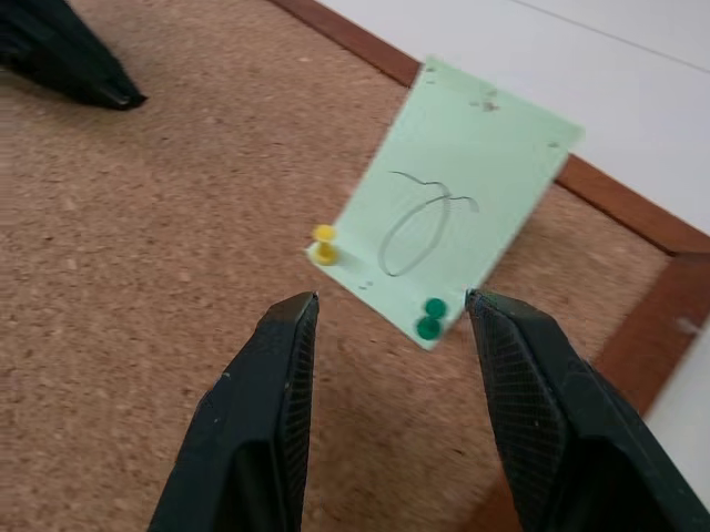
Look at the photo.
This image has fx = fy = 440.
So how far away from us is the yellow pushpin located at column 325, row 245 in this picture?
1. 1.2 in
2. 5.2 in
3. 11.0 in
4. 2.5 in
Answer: 2
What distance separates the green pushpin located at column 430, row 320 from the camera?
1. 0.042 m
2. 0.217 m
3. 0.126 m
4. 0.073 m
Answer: 3
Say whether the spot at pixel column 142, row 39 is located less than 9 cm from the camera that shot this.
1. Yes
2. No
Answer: 2
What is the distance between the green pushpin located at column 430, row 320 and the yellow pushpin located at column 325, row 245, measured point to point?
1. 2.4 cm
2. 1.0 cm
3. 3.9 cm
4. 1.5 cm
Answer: 3
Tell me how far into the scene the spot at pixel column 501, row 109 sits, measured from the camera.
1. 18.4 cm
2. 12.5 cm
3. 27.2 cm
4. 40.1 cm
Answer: 2
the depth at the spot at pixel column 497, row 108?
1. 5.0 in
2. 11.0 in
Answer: 1
